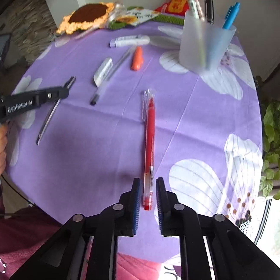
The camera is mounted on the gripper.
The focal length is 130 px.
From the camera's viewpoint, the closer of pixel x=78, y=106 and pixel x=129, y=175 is pixel x=129, y=175.
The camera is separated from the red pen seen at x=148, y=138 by 14.9 centimeters.
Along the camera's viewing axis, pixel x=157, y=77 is 18.3 centimeters out.
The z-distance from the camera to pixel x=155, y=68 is 19.1 centimeters.
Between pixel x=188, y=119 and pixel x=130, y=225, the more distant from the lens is pixel x=188, y=119.
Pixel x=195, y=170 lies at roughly 13.7 centimeters from the camera.
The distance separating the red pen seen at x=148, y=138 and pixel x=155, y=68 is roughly 12.2 centimeters.
